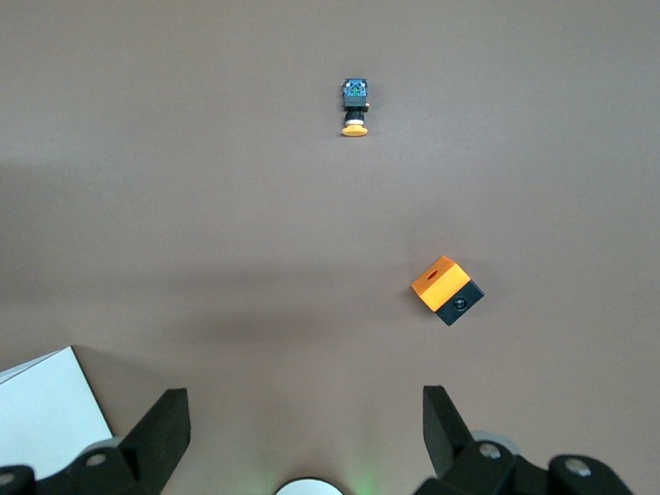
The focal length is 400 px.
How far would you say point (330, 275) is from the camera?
653mm

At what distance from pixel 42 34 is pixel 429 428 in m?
0.780

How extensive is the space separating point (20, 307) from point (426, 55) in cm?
78.4

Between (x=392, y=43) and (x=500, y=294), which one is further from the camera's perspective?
(x=500, y=294)

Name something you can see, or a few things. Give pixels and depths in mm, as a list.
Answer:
- orange cube (447, 289): 576 mm
- orange-yellow capped button (354, 108): 592 mm

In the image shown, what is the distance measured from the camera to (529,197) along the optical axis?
2.051 feet

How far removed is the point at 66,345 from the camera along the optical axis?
0.680 metres

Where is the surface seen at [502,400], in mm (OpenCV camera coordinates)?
(289, 257, 673)

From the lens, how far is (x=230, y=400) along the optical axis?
2.256 feet

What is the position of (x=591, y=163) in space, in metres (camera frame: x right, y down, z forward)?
(0.403, -0.133, 0.615)

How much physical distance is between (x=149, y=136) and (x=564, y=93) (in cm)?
64.8

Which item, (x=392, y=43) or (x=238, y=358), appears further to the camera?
(x=238, y=358)

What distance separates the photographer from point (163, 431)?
126 millimetres

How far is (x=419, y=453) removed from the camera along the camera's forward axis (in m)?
0.692

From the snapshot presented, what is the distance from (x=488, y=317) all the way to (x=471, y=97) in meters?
0.350

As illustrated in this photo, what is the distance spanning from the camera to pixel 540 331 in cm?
65.5

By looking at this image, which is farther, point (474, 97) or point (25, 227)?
point (25, 227)

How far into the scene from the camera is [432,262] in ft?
2.114
